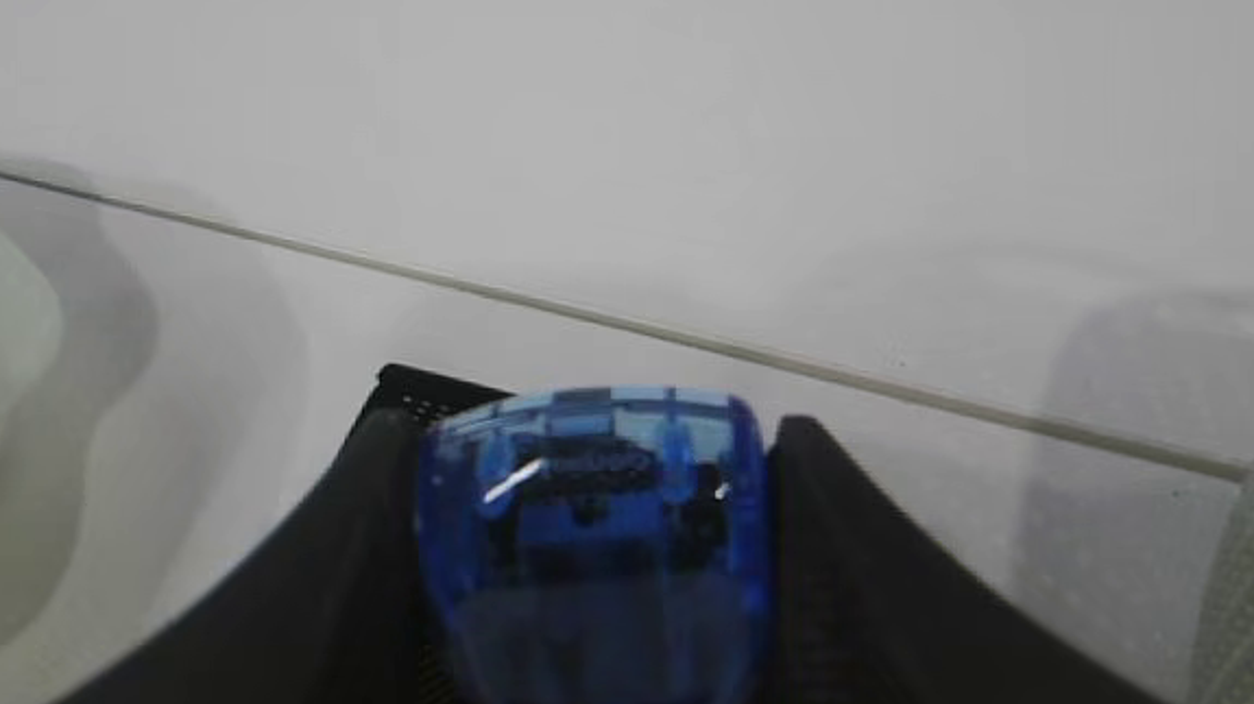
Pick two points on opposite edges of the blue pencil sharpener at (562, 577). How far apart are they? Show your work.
Physical size ≈ 3.5 cm
Endpoints: (425, 587), (773, 564)
Size in the image = √((773 − 425)² + (587 − 564)²) = 349 px
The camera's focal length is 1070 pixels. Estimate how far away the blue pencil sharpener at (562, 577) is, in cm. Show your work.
Distance from the camera = focal length × physical size / size in the image = 1070 × 3.5 / 349 = 10.7 cm
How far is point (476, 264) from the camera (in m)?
0.32
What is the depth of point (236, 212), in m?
0.34
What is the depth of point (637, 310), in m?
0.30
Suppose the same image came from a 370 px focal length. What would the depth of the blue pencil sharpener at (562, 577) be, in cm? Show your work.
Distance from the camera = focal length × physical size / size in the image = 370 × 3.5 / 349 = 3.7 cm
